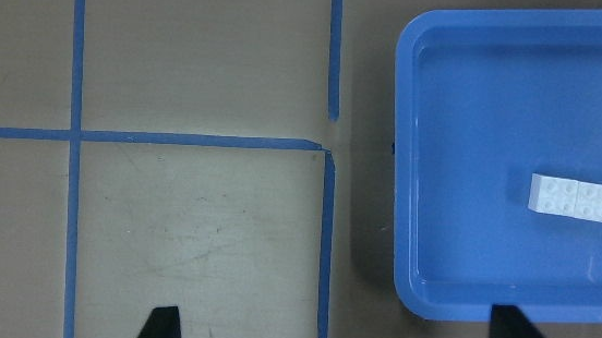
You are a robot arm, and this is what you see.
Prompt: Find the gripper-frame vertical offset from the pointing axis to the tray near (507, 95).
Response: Up 57 millimetres

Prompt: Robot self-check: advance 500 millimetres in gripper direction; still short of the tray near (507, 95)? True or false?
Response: False

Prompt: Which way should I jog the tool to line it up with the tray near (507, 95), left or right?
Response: right

